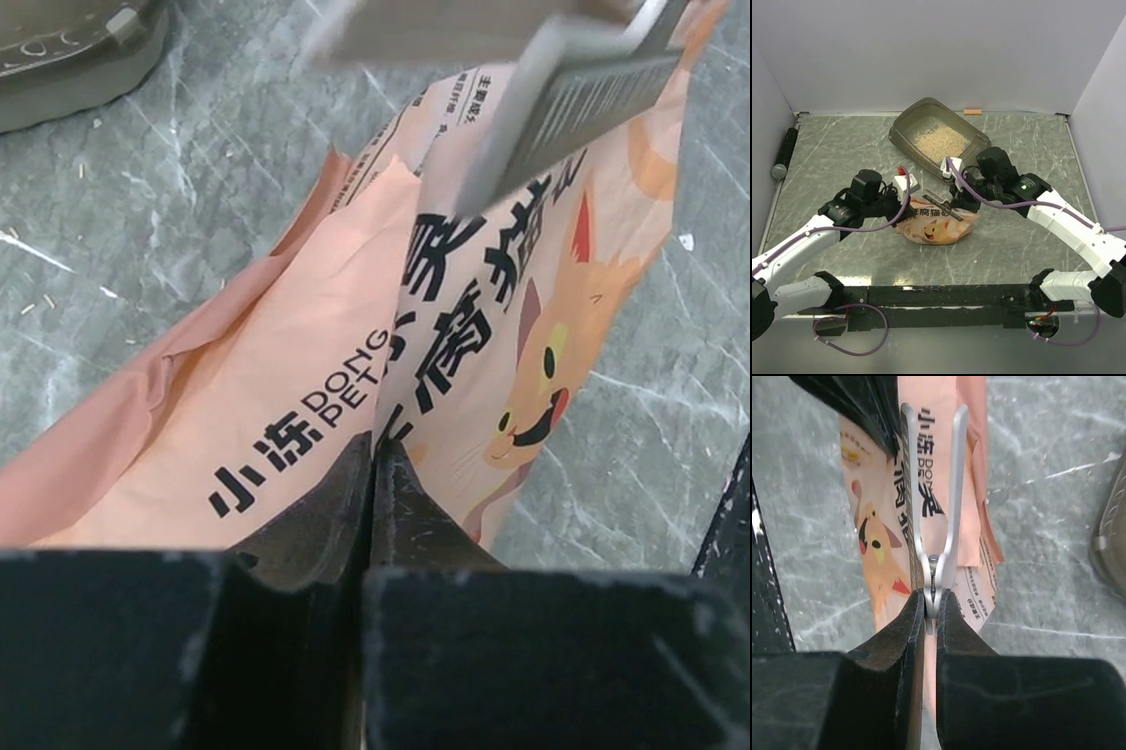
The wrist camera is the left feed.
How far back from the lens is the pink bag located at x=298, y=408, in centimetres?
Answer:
16.9 cm
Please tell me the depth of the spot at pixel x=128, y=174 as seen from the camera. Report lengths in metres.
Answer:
0.299 m
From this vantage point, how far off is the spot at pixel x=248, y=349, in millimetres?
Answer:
179 mm
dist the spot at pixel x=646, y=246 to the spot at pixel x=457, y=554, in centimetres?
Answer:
17.0 cm
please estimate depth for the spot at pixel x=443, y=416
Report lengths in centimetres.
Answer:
16.3 cm
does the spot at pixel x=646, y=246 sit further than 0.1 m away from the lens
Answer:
yes
